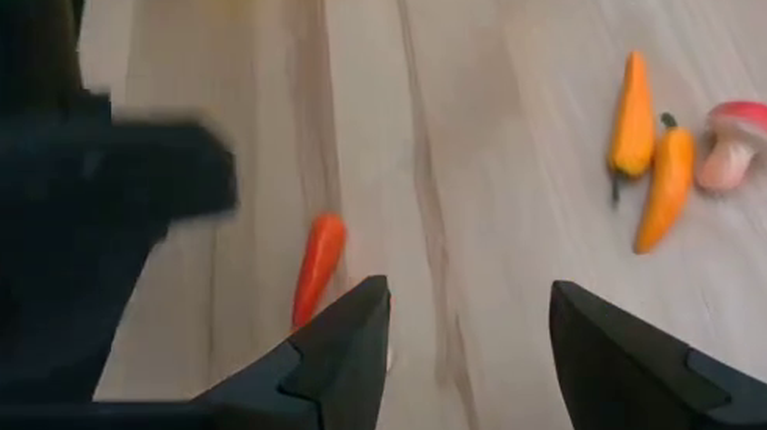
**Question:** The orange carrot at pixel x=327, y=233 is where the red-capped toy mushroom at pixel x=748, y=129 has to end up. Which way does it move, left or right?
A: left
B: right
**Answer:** A

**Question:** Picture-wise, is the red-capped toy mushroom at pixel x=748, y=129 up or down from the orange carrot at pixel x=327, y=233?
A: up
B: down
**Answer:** A

